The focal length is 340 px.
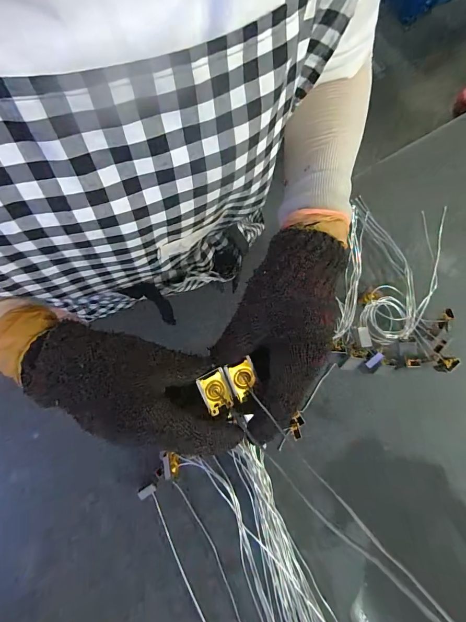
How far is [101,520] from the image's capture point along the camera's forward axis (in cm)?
51.0

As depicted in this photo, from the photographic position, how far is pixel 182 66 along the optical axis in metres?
0.16

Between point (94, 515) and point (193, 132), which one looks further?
point (94, 515)

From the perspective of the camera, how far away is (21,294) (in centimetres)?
25.8

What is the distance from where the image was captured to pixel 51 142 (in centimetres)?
16.0

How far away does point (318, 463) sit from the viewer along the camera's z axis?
541 millimetres

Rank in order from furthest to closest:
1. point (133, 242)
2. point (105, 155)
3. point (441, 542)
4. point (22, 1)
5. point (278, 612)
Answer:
1. point (441, 542)
2. point (278, 612)
3. point (133, 242)
4. point (105, 155)
5. point (22, 1)

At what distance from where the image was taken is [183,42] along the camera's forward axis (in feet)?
0.54

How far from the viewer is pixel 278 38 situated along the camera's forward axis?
7.02 inches

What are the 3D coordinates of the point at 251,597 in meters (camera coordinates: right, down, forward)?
(0.026, 0.405, 0.480)

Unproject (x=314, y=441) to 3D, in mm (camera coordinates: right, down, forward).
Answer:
(133, 214, 553)

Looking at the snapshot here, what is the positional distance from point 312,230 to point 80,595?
0.59 metres

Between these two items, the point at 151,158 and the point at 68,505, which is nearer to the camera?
the point at 151,158

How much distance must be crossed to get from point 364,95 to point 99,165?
10.65 inches

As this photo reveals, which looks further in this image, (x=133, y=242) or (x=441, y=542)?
(x=441, y=542)

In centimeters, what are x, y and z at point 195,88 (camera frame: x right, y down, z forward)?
(-1.9, -11.1, 16.8)

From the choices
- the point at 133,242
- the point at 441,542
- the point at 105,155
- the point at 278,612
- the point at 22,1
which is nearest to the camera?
the point at 22,1

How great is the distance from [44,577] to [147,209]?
0.58 meters

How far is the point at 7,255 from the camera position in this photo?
0.679ft

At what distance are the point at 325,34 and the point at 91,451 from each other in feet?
1.86

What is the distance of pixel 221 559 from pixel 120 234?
1.618ft

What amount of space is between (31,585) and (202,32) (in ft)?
2.24

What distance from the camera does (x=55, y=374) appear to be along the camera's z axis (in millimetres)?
246
